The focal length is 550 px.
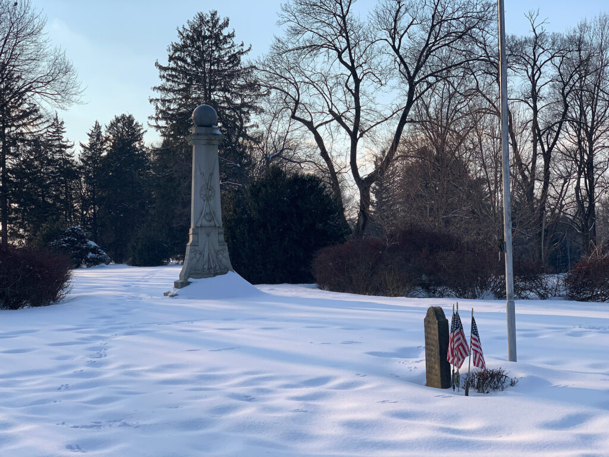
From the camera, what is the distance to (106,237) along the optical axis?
47375 mm

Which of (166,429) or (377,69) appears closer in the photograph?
(166,429)

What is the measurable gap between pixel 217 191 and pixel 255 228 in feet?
16.4

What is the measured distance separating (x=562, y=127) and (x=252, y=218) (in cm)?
1851

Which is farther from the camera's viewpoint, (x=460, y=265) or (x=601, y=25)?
(x=601, y=25)

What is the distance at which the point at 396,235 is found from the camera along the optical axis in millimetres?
14852

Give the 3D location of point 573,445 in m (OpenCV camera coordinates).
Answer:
(1.72, 1.39, 3.52)

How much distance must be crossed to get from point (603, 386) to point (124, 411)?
4.04m

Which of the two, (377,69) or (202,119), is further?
(377,69)

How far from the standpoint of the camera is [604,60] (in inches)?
1050

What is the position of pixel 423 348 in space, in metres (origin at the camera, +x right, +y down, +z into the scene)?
(1.43, 1.45, 6.64)

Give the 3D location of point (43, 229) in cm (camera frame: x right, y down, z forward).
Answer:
(-1456, 5, 3072)

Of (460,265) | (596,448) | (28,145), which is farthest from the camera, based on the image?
(28,145)

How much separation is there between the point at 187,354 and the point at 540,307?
7.37 metres

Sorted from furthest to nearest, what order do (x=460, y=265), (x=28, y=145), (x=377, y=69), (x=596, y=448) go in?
1. (x=28, y=145)
2. (x=377, y=69)
3. (x=460, y=265)
4. (x=596, y=448)

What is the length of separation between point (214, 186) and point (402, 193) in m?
7.08

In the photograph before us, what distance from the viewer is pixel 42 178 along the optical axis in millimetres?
35531

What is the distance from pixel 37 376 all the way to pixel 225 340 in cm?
247

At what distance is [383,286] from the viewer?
1408cm

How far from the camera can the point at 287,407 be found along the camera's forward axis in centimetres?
438

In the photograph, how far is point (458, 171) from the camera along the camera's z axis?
18016 mm

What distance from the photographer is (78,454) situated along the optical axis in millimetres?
3436

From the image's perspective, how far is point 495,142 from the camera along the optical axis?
1780 centimetres
